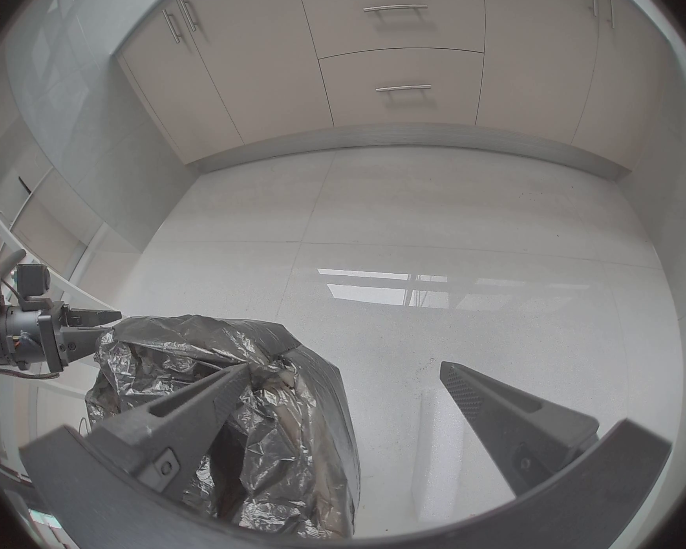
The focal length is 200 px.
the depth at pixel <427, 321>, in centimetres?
Somewhere near 34.1 cm.
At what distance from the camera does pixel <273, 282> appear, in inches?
The camera is 17.5 in from pixel <273, 282>.
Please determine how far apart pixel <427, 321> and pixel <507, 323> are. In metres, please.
I'd say 0.155 m.
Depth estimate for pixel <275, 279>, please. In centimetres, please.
Roughly 44.9 cm.
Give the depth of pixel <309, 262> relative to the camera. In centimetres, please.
The depth is 45.4 cm.
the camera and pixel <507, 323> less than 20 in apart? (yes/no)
yes
